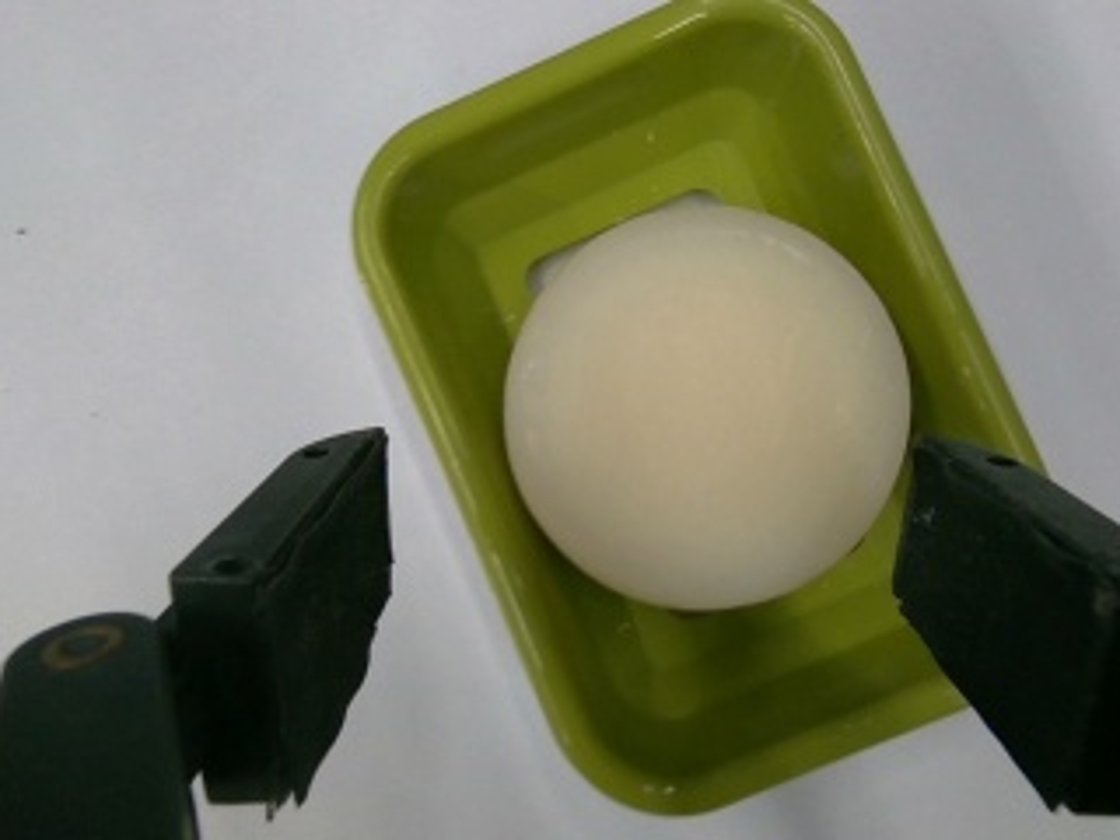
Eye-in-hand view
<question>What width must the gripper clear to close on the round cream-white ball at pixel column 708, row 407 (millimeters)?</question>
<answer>63 millimeters</answer>
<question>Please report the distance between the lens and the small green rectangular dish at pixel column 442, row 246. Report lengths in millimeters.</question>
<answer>148 millimeters</answer>
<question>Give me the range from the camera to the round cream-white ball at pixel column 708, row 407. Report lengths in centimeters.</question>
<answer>11.6 centimeters</answer>
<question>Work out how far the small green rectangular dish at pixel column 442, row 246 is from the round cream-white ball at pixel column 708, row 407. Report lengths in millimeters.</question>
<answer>64 millimeters</answer>
